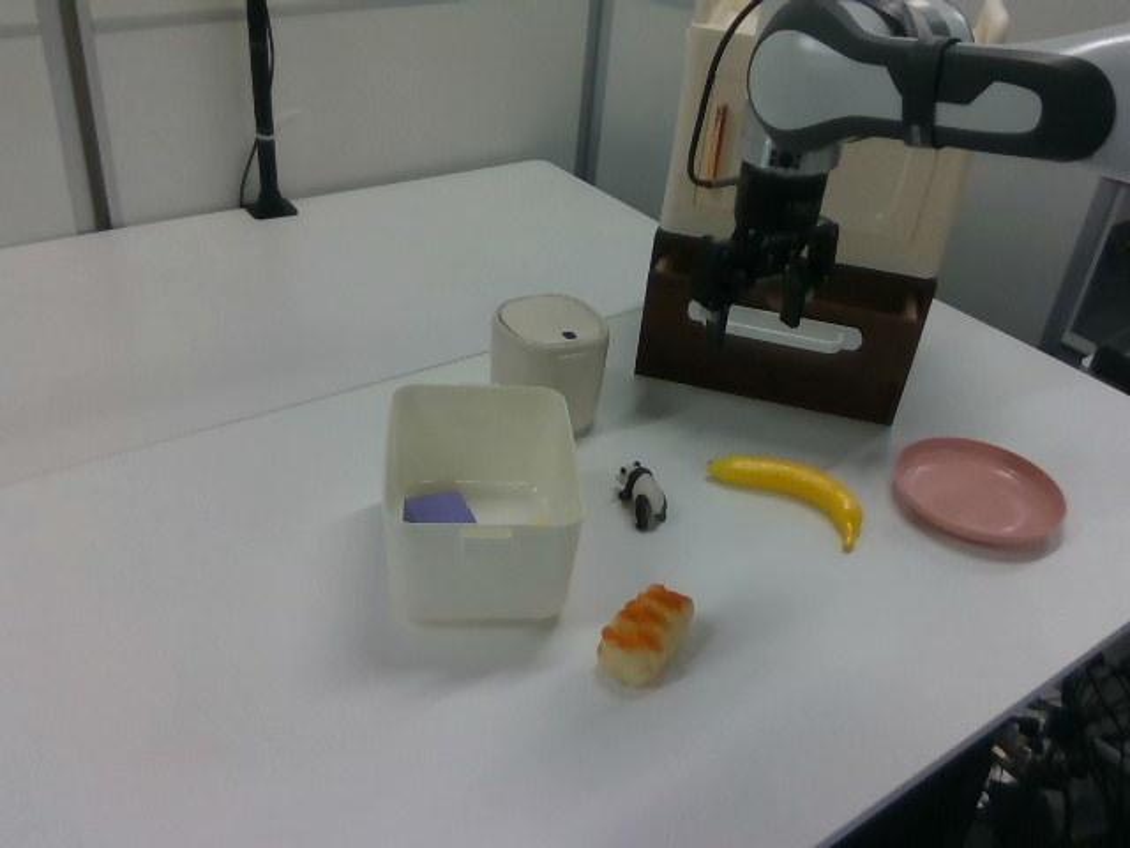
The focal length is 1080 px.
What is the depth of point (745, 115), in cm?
89.9
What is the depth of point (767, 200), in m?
0.912
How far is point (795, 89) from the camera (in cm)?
73.5
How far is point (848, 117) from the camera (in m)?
0.723
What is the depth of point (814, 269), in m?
1.017
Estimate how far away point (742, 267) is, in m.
0.966
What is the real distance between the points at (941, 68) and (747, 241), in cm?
28.7
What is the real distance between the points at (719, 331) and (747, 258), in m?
0.073
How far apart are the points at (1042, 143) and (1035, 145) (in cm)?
0.4
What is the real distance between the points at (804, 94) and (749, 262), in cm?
23.4
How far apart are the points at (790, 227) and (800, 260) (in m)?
0.062
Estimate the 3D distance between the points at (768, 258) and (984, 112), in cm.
30.5
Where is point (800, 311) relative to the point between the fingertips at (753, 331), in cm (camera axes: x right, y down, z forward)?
4.6, -1.9, 0.3
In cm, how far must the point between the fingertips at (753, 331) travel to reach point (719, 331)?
5.1
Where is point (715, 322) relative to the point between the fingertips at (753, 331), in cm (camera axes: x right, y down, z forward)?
-4.1, -0.4, -4.3
